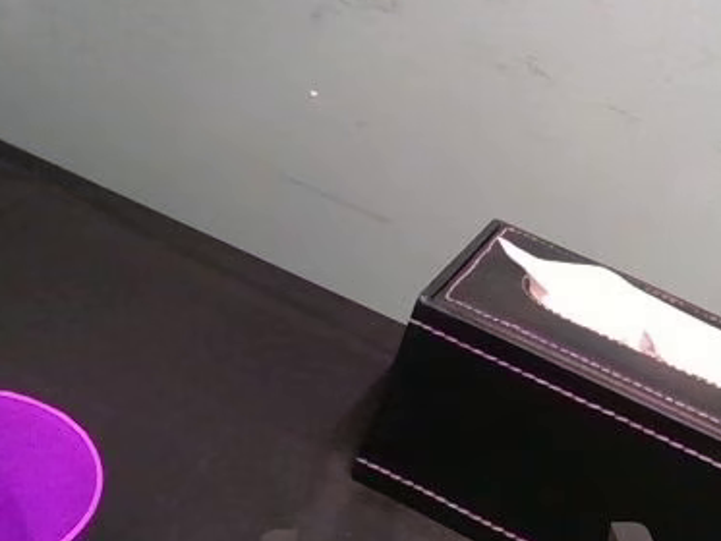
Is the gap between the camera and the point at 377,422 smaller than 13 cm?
nope

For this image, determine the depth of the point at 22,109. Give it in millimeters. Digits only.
865

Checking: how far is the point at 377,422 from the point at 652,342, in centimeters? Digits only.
12.0

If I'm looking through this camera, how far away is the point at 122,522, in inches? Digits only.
11.1

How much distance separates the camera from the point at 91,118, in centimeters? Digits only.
83.3

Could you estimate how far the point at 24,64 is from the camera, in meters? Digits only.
0.845

